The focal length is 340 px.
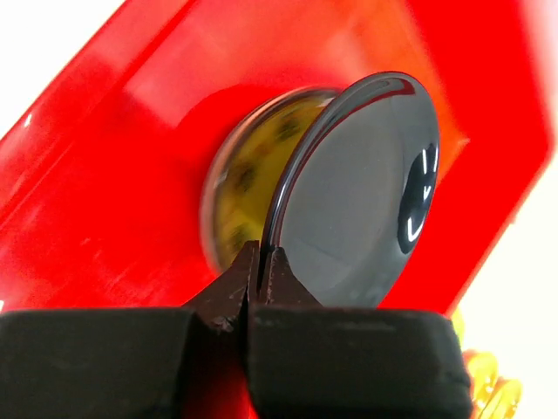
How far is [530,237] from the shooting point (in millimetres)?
453

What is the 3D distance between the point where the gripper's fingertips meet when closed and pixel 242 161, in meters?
0.068

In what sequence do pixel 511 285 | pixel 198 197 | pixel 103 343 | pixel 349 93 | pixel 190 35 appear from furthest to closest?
pixel 511 285, pixel 198 197, pixel 190 35, pixel 349 93, pixel 103 343

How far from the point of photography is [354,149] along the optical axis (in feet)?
0.558

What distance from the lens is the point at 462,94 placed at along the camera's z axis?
282 mm

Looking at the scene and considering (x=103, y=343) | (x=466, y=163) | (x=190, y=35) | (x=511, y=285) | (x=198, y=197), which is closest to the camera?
(x=103, y=343)

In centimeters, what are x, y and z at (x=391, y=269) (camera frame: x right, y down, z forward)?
(7.3, 3.7, 22.3)

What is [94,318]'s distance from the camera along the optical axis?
0.110ft

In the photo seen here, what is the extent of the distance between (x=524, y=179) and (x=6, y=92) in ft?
1.166

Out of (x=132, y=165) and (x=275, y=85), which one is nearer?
(x=132, y=165)

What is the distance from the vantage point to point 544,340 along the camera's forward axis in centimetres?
65.5

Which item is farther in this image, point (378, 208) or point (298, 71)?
point (298, 71)

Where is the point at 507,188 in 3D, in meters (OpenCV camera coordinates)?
(0.194, -0.020, 0.287)

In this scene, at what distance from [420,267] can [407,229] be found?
0.091 m

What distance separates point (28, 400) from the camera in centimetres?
2.9

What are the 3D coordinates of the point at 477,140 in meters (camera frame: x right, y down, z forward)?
(0.183, -0.067, 0.313)

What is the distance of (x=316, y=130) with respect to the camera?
0.134 m

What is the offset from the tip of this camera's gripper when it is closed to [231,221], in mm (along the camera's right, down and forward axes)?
(-22, -12, 52)

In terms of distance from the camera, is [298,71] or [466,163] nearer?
[298,71]

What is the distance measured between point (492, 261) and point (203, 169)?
16.57 inches

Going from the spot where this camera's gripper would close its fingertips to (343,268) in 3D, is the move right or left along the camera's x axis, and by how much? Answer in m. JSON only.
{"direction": "right", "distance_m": 0.043}

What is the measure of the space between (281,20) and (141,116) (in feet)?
0.345

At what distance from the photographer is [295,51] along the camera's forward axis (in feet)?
0.730

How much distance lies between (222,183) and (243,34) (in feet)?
0.296

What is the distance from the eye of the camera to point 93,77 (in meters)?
0.115

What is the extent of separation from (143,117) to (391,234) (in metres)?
0.163

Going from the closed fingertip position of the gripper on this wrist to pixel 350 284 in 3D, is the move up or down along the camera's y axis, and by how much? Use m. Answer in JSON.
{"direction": "down", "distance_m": 0.026}
